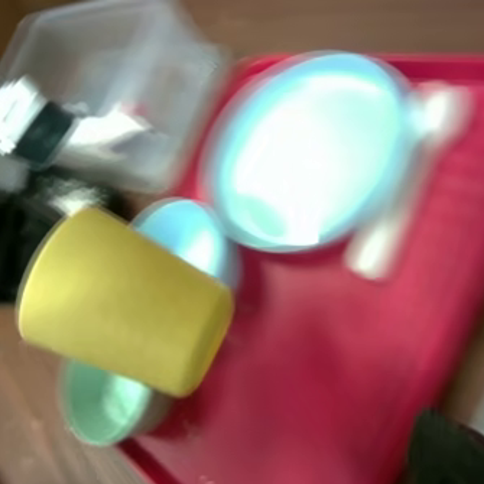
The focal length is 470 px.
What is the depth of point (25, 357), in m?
0.607
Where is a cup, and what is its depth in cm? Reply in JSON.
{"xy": [119, 299], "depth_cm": 20.9}
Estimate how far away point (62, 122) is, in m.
0.288
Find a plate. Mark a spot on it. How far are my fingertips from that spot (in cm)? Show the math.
Where the fingertips would meet: pixel (185, 431), depth ~ 9.5 cm
Plate: pixel (314, 145), depth ~ 41.0 cm
Ahead = object depth - fingertip depth = 41.0 - 9.5 = 31.5 cm
Right of the fingertips ~ 11.2 cm
Down from the fingertips ~ -13.5 cm
Total distance = sqrt(ahead**2 + right**2 + down**2) = sqrt(31.5**2 + 11.2**2 + (-13.5)**2) = 36.1 cm
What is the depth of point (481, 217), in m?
0.308
